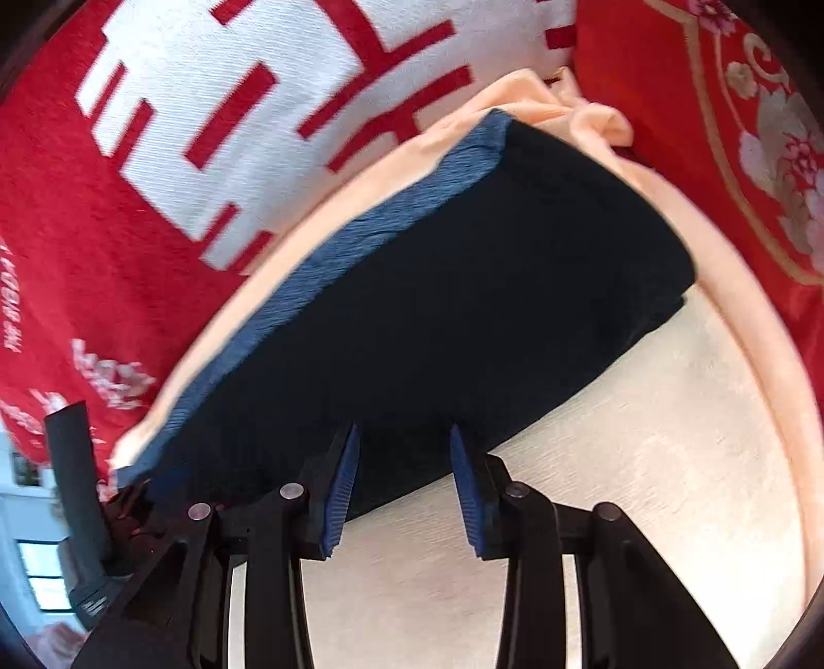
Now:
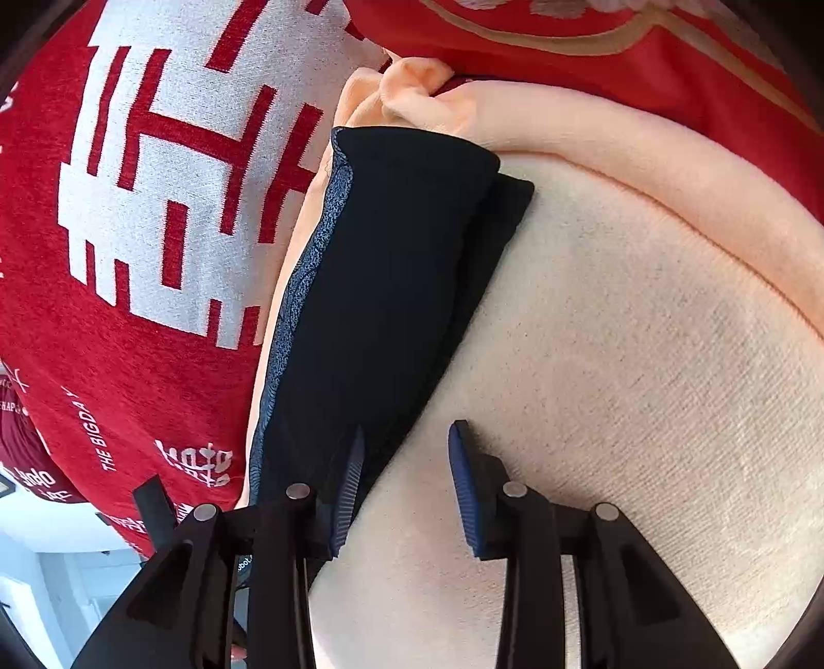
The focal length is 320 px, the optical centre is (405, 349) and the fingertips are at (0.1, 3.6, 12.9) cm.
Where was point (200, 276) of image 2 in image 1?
[236, 168]
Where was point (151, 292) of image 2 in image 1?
[163, 159]
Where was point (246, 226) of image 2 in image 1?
[327, 141]
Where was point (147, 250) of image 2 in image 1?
[192, 105]
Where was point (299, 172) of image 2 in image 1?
[409, 121]
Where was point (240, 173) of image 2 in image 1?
[363, 83]
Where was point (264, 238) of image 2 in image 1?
[333, 164]
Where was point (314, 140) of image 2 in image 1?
[445, 101]
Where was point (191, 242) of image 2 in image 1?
[253, 123]
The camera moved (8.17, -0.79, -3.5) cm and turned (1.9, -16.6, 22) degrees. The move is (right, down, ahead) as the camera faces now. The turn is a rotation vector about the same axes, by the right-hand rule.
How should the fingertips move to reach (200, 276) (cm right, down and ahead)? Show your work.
Same point in image 1: (236, 168)
Lens distortion: noticeable, but triangulation still works here
With the camera's turn undone = (236, 168) rotated by (-1.9, 16.6, -22) degrees = (297, 252)
Shift in x = 297 - 200 = 97 px
Pixels from centre = 297 - 405 = -108 px
Depth = (focal length × move right - pixels from centre × move ahead) / shift = (320 × 8.17 - (-108) × (-3.5)) / 97 = (2614.4 - 378) / 97 = 2236.4 / 97 = 23.1 cm
Right of the camera ≈ -17.9 cm
Down from the camera ≈ -6.3 cm
From the fingertips = (right, down, depth) - fingertips = (-17.9, -6.3, 23.1) - (0.1, 3.6, 12.9) = (-18.0, -9.9, 10.2) cm
Would the fingertips close on that exact spot? no
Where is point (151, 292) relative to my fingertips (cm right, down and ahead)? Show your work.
Same point in image 1: (163, 159)
Lens distortion: noticeable, but triangulation still works here
With the camera's turn undone = (163, 159) rotated by (-1.9, 16.6, -22) degrees = (247, 273)
Shift in x = 247 - 151 = 96 px
Pixels from centre = 247 - 405 = -158 px
Depth = (focal length × move right - pixels from centre × move ahead) / shift = (320 × 8.17 - (-158) × (-3.5)) / 96 = (2614.4 - 553) / 96 = 2061.4 / 96 = 21.5 cm
Right of the camera ≈ -22.7 cm
Down from the camera ≈ -5.1 cm
From the fingertips = (right, down, depth) - fingertips = (-22.7, -5.1, 21.5) - (0.1, 3.6, 12.9) = (-22.8, -8.7, 8.6) cm
Would the fingertips close on that exact spot? no
